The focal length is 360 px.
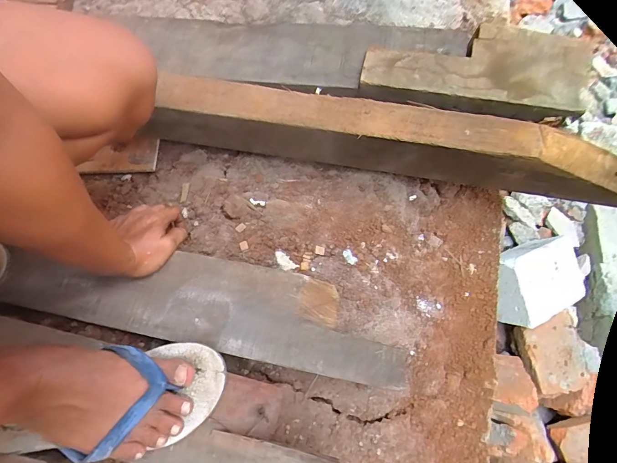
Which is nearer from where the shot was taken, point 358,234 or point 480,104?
point 480,104

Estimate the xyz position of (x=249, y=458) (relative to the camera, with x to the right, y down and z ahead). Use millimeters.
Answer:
(-61, 234, 372)

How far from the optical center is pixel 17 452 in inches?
15.32

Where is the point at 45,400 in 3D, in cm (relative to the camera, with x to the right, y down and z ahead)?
(-26.0, 16.7, 35.6)

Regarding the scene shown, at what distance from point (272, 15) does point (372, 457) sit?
1.007 m

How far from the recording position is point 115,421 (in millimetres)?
359

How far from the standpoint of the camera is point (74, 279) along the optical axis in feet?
1.615

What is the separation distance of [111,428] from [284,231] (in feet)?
1.134

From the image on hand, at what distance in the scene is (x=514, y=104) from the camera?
20.44 inches

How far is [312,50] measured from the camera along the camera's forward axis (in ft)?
1.996

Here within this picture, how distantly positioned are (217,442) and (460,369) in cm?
39.7

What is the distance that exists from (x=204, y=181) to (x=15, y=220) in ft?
1.309

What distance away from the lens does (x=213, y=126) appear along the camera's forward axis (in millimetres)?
594

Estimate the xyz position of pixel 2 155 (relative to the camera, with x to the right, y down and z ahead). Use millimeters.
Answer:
(-208, -52, 244)

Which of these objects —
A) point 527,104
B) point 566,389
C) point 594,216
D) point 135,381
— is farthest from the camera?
point 594,216

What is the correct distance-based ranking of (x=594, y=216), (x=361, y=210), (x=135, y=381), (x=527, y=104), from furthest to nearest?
1. (x=594, y=216)
2. (x=361, y=210)
3. (x=527, y=104)
4. (x=135, y=381)

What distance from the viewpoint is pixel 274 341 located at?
44.3cm

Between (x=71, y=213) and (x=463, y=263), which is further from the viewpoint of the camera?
(x=463, y=263)

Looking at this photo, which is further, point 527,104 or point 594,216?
point 594,216

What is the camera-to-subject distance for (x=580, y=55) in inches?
19.96

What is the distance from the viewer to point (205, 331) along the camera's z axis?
1.488ft

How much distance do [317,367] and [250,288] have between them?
0.425 feet

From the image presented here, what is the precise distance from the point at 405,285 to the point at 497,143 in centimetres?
25.8
